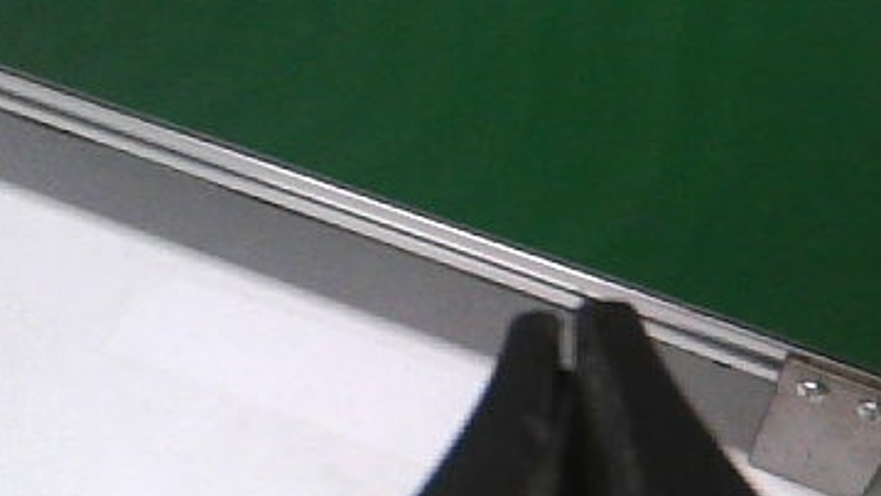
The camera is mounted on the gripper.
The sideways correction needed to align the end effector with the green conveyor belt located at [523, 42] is 0.017 meters left.
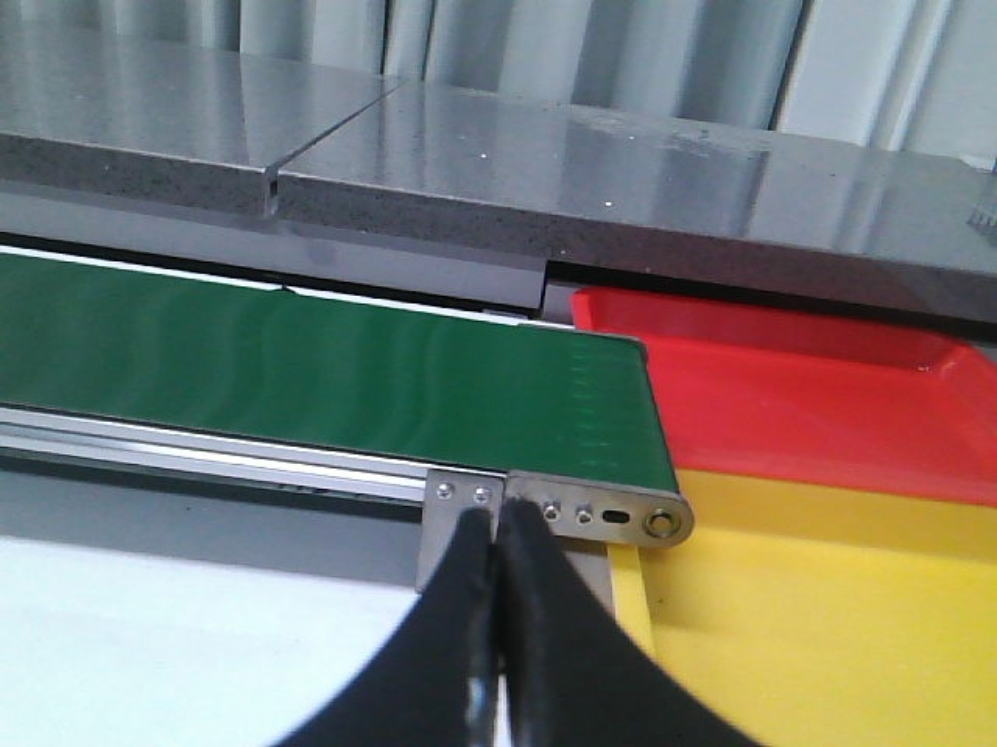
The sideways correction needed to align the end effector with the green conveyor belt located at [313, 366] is 0.095 meters left.
